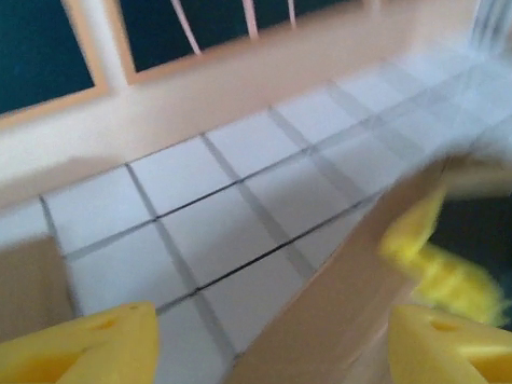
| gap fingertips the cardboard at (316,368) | 10.4 cm |
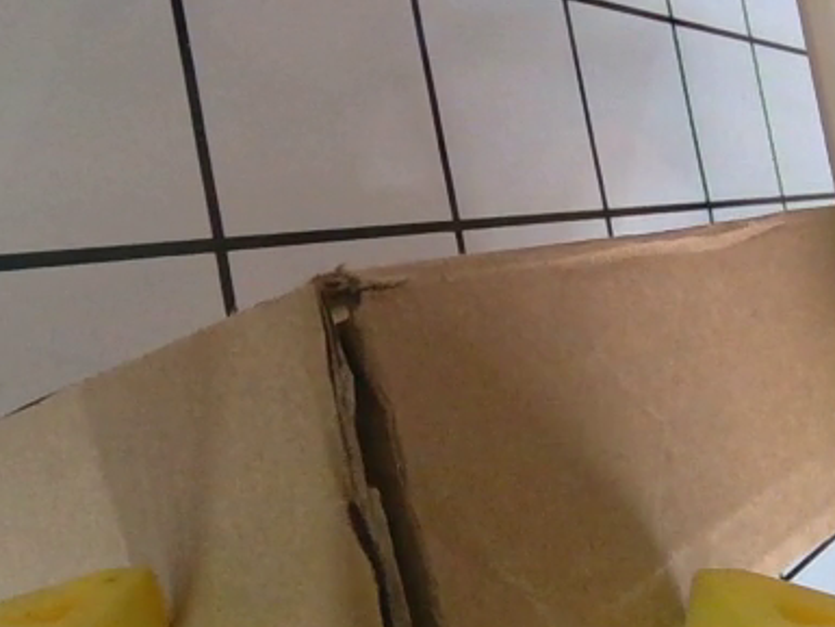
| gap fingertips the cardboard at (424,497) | 2.1 cm |
